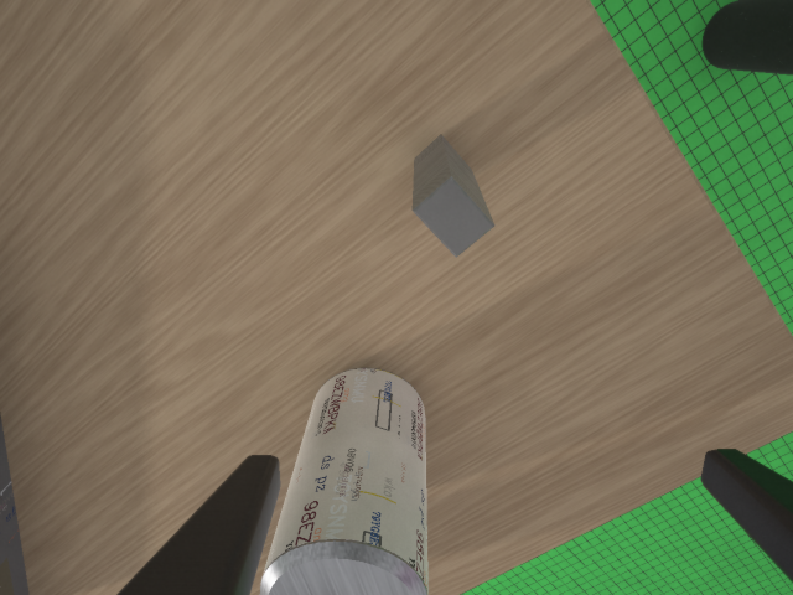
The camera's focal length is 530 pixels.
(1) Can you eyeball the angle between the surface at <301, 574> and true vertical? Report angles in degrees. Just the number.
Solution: 90
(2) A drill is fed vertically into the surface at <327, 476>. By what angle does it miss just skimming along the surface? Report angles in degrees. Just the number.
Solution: 0
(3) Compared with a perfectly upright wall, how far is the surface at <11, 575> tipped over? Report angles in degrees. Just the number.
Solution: 0
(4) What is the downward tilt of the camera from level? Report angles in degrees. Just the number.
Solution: 64
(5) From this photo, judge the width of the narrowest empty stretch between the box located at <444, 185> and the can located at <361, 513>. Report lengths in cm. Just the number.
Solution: 10.4
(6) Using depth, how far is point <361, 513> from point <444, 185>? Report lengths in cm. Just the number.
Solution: 12.8
